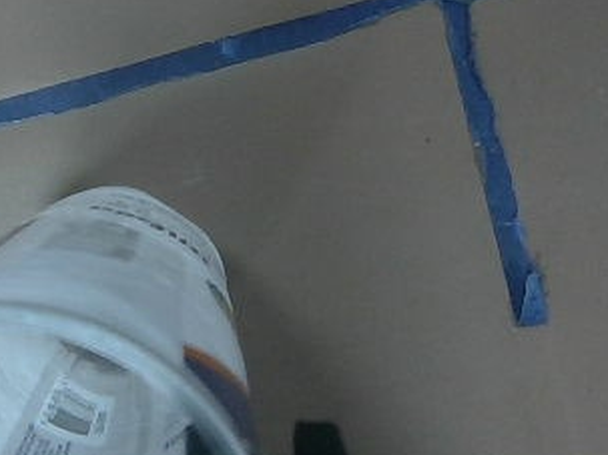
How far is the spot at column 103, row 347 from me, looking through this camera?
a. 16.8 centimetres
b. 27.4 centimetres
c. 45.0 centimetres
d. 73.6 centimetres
a. 16.8 centimetres
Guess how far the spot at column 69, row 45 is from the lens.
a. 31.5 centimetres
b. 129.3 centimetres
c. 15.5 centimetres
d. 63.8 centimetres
a. 31.5 centimetres
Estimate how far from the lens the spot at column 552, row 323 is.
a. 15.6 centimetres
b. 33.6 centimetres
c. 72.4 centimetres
b. 33.6 centimetres
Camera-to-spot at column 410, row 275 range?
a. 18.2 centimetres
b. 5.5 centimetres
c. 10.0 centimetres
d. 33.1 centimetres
d. 33.1 centimetres
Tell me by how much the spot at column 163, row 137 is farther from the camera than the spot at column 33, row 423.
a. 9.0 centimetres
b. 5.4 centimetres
a. 9.0 centimetres
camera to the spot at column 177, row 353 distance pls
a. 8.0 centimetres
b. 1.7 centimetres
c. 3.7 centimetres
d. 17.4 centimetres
d. 17.4 centimetres
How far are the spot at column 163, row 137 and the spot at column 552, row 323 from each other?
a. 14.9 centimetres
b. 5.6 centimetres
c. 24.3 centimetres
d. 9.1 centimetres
a. 14.9 centimetres
